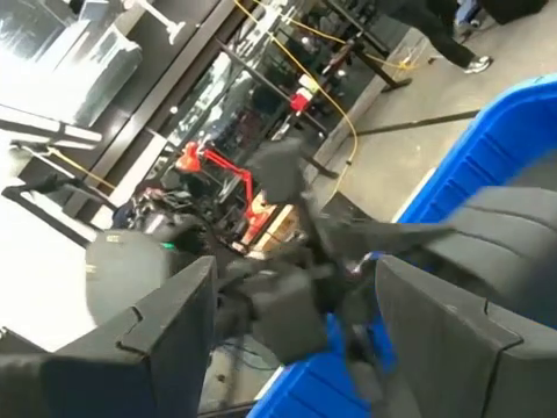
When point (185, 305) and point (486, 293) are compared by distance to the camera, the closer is point (185, 305).
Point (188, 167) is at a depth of 1.9 metres.
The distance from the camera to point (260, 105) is 4.7 metres.
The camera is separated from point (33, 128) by 2.7 metres.
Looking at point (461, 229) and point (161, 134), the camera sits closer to point (461, 229).
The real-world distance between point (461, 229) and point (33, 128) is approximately 3.1 metres.
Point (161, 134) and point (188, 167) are 3.2 metres apart.
